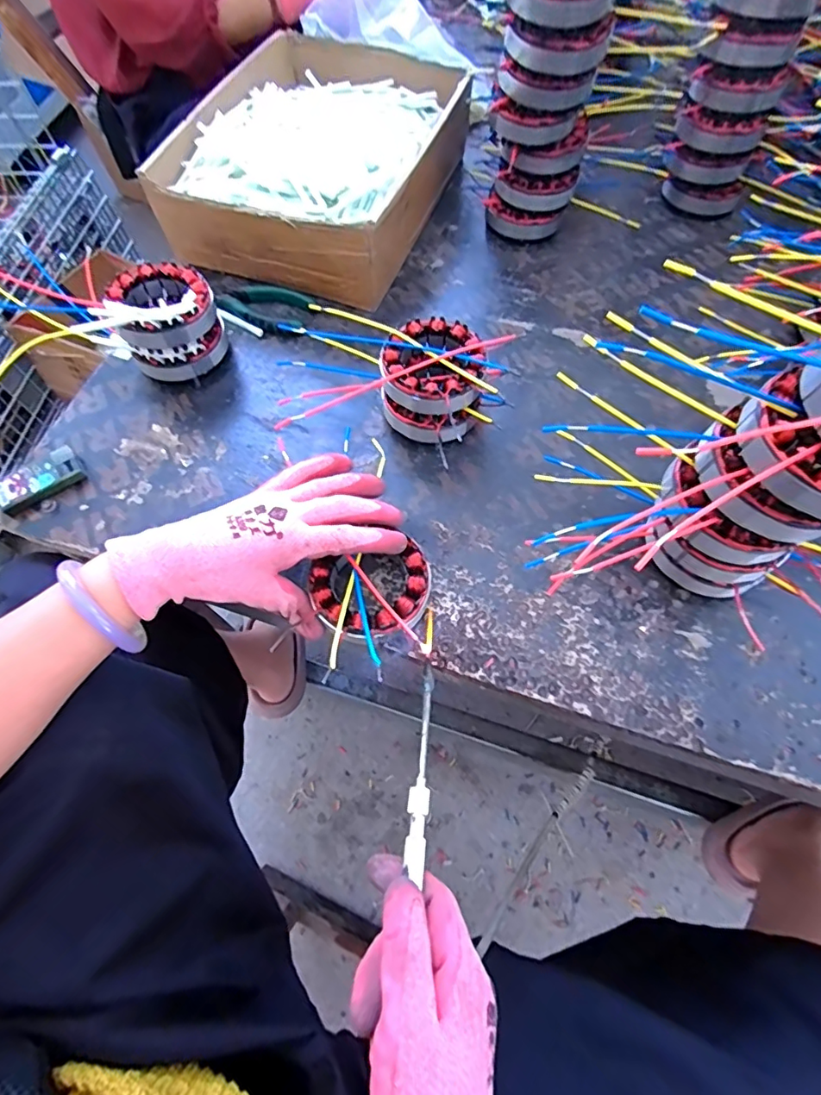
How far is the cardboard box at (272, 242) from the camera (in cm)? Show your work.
Edge pixels: (165, 140), (433, 211)
Real size ≈ 30.4 cm
Size in the image = sqrt((433 - 165)^2 + (211 - 140)^2) = 277 px
Focal length ≈ 520 px
Distance from the camera = focal length * real size / size in the image = 520 * 30.4 / 277 = 57.1 cm
